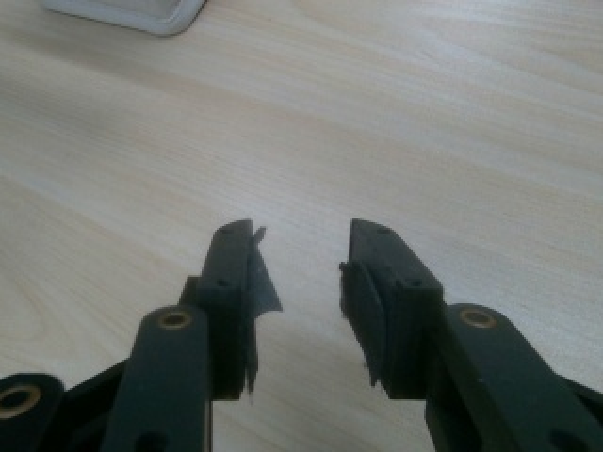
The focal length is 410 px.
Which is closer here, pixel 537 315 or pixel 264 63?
pixel 537 315

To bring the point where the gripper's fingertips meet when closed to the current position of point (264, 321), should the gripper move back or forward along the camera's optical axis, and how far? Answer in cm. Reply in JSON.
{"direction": "forward", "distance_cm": 2.9}

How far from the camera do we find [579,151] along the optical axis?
15.0 cm

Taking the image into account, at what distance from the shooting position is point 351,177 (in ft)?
0.518

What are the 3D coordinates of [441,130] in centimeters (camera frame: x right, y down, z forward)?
(5.3, -3.6, 16.0)

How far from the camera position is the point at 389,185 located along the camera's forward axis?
0.508ft

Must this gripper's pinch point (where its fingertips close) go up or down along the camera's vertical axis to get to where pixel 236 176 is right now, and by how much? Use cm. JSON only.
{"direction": "up", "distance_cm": 2.7}

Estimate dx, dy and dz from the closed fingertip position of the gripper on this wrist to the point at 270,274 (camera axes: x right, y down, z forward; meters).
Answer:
(-0.010, 0.011, 0.035)

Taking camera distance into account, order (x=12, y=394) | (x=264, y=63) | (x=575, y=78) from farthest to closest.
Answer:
(x=264, y=63), (x=575, y=78), (x=12, y=394)

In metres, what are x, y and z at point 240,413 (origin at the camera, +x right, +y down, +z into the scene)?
(-0.020, 0.061, 0.131)

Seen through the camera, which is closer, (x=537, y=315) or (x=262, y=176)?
(x=537, y=315)

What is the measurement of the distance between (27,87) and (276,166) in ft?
0.495

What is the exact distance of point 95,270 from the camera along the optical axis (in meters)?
0.158

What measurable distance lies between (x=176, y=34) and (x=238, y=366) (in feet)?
0.607

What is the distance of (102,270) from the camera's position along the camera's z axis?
15.7 centimetres

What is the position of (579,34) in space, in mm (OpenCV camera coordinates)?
(107, -74, 168)

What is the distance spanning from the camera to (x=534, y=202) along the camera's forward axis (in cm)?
14.5

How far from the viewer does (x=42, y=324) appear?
152 millimetres

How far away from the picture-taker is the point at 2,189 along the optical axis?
0.594 ft

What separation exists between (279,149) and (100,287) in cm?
9.0

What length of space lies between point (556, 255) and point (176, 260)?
130 mm

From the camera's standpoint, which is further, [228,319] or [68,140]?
[68,140]

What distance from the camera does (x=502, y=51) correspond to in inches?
6.69

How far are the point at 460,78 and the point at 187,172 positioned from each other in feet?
0.382

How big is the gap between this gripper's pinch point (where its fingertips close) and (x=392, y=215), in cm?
5.2

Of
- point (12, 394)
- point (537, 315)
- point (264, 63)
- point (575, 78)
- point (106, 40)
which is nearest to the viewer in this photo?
point (12, 394)

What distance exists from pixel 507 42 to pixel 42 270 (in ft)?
0.694
